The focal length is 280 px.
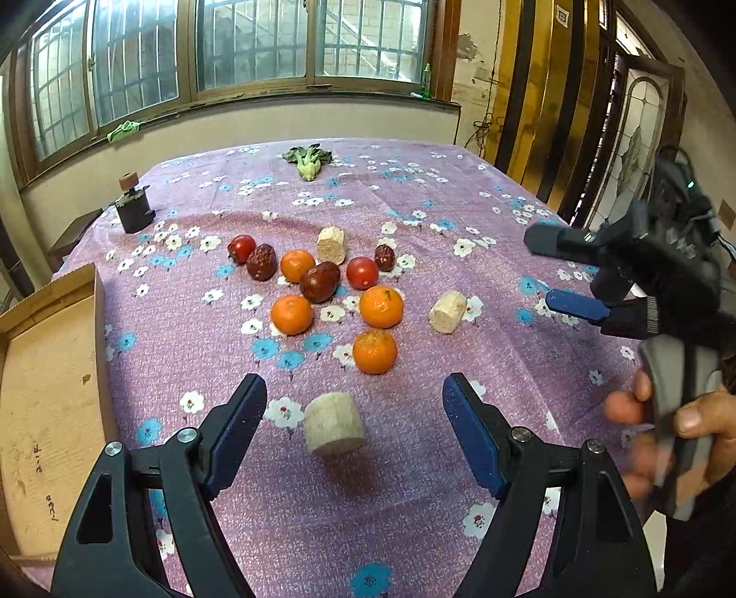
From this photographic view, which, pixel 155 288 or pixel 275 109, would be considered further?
pixel 275 109

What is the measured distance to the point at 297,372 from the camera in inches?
7.82

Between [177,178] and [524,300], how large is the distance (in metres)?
0.678

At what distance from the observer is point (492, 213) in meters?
0.414

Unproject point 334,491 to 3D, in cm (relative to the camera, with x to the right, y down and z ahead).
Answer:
(-1.2, 11.3, 14.2)

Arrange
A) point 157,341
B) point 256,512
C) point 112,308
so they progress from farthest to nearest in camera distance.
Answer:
1. point 112,308
2. point 157,341
3. point 256,512

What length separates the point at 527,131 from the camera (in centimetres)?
105.6

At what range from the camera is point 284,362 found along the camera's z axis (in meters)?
0.204

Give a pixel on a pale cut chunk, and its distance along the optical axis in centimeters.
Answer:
[333, 428], 14.3 centimeters

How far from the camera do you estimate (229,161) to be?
55.6 cm

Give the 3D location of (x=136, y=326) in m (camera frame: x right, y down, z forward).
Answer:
(-0.214, 0.024, 0.218)

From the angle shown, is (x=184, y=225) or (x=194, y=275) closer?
(x=194, y=275)

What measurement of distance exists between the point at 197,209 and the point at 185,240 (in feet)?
0.358

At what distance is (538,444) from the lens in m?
0.064

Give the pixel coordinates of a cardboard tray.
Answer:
[45, 392]

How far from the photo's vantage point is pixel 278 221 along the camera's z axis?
0.329 m

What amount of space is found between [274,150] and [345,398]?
64.5 centimetres

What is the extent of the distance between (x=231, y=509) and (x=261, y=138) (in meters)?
1.433

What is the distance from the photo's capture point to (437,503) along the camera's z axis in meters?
0.135
